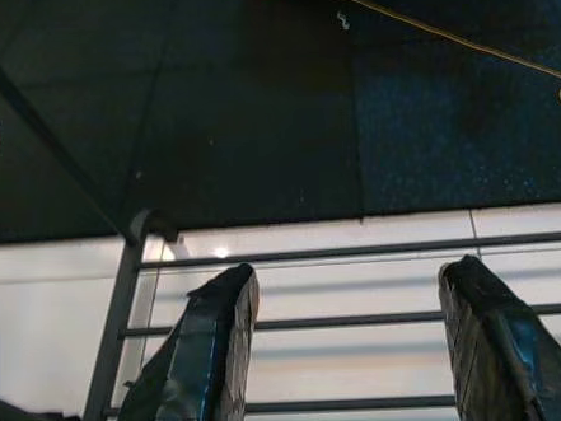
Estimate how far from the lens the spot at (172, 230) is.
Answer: It's roughly 84.6 centimetres from the lens.
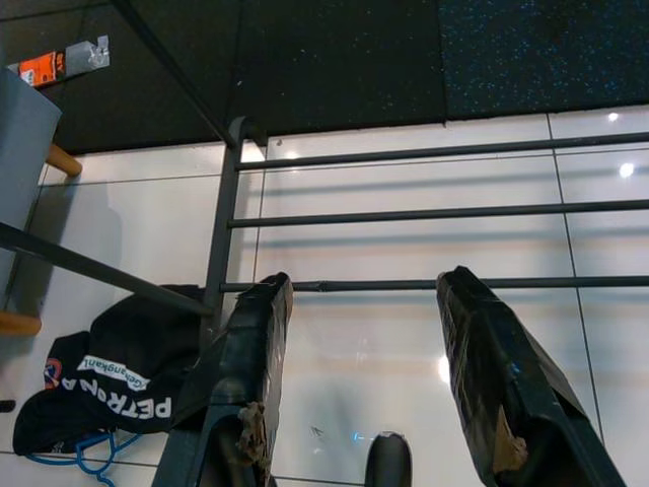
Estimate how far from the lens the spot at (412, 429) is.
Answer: It's roughly 58.9 centimetres from the lens.
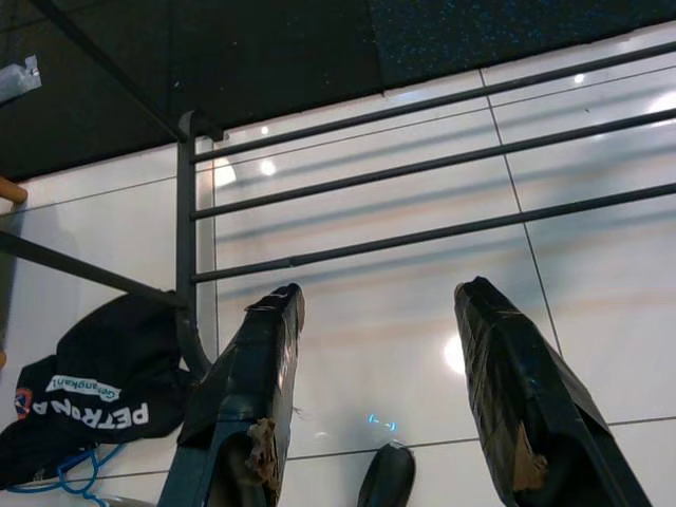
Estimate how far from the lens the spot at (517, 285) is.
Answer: It's roughly 62.2 centimetres from the lens.
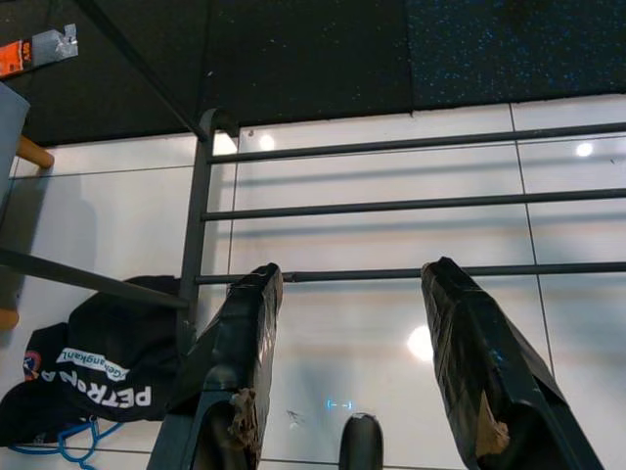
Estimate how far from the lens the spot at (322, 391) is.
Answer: It's roughly 62.3 centimetres from the lens.
